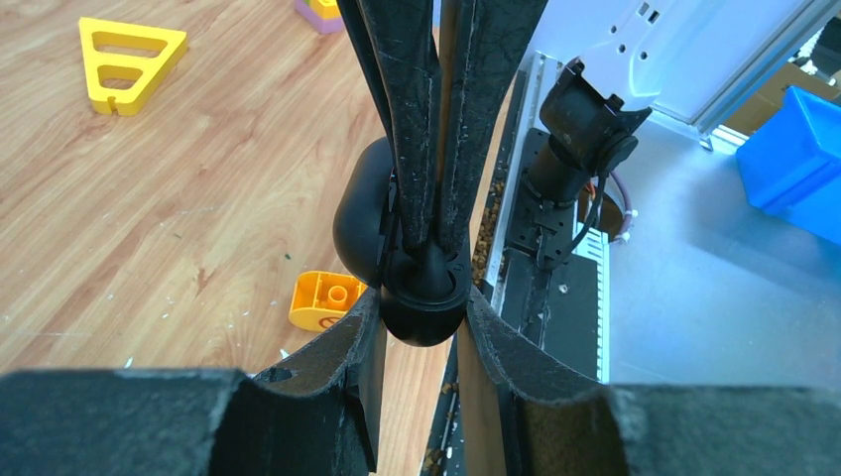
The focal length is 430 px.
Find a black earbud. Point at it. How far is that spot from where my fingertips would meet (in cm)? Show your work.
Where the fingertips would meet: at (424, 292), depth ≈ 14.9 cm
Black earbud: at (357, 223), depth ≈ 10.7 cm
Forward = object depth − fingertip depth = 10.7 − 14.9 = -4.2 cm
Right of the fingertips ≈ -1.6 cm
Down from the fingertips ≈ -2.2 cm
Straight-line distance = √(forward² + right² + down²) = √((-4.2)² + (-1.6)² + (-2.2)²) = 5.0 cm
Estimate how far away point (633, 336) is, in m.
0.412
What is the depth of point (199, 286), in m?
0.326
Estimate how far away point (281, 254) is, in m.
0.360
